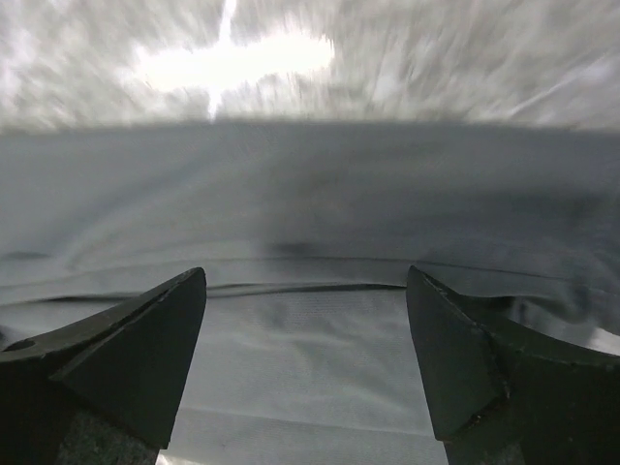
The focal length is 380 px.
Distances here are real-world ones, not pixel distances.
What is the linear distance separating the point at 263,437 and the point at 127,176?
0.566ft

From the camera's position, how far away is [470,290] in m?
0.17

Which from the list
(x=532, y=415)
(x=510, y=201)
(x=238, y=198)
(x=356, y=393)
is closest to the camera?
(x=532, y=415)

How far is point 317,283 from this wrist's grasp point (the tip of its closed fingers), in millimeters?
35

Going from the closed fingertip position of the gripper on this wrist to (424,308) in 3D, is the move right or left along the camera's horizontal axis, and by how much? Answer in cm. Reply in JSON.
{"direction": "right", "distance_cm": 4.0}

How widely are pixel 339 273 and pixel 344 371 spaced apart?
5.8cm

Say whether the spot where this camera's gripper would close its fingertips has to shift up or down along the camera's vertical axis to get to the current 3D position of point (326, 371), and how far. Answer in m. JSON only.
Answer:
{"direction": "down", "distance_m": 0.057}

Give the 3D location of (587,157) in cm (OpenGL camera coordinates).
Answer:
(9.9, 2.7, -13.8)

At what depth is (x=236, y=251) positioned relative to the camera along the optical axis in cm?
19.0

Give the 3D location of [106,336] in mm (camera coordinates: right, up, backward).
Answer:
(-46, -23, -82)

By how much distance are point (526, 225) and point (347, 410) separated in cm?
13.4

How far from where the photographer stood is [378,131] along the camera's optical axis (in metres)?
0.15

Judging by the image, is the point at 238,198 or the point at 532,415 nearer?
the point at 532,415

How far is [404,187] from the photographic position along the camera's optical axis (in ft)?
0.52

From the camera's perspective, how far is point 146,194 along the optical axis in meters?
0.19

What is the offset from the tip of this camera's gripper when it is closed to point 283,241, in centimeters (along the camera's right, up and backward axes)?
(-1.1, 1.3, -3.2)

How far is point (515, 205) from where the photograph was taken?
0.491 feet

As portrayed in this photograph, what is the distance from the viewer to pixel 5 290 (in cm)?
24.6

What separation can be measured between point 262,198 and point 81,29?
0.362ft

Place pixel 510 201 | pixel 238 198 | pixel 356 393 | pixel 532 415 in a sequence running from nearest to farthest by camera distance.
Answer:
pixel 532 415
pixel 510 201
pixel 238 198
pixel 356 393

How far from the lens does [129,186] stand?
0.19 m

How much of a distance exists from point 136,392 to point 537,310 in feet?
0.51

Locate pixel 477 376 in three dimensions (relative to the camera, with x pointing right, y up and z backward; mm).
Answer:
(35, -32, -82)

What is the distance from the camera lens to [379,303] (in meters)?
0.18

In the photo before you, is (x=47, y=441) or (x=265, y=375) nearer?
(x=47, y=441)

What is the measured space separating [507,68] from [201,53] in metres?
0.12

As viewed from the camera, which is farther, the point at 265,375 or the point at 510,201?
the point at 265,375
